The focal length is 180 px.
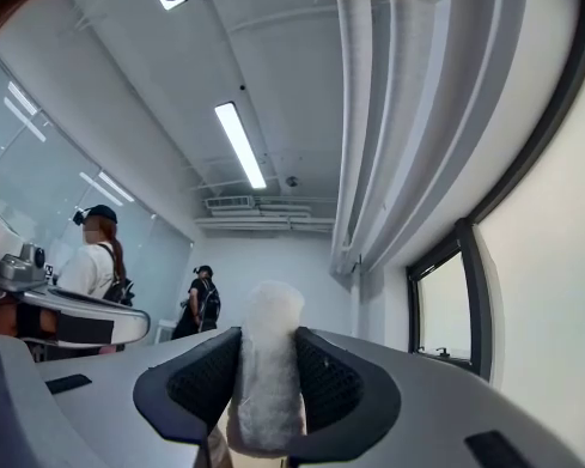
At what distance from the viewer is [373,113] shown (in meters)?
1.62

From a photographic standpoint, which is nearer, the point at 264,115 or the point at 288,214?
the point at 264,115

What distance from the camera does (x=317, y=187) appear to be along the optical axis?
9.784 feet

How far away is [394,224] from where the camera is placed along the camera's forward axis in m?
1.51

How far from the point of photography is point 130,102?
5.543 ft

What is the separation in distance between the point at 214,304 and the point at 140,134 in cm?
276.9

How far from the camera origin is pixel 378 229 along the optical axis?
1706 millimetres

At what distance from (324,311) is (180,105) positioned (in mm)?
3693

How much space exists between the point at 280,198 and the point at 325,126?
1415 mm

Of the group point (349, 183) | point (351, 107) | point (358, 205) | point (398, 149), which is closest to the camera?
point (351, 107)

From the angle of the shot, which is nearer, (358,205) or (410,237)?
(410,237)

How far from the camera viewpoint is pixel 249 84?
1624mm

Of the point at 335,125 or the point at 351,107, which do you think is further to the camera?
the point at 335,125

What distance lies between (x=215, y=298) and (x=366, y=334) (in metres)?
2.05

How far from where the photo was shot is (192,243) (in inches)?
129.75

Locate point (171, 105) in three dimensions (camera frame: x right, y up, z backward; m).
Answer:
(-1.619, 1.823, -1.883)

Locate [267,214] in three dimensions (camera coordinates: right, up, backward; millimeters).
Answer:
(-425, 331, -3059)

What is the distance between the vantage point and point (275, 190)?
10.621ft

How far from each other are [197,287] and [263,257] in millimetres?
1341

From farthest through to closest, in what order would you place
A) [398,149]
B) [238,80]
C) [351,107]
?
1. [238,80]
2. [398,149]
3. [351,107]

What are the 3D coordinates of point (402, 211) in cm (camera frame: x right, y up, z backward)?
(87.3, 18.2, -134.3)

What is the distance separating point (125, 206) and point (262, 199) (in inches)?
87.49

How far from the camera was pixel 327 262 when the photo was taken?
10.038 feet
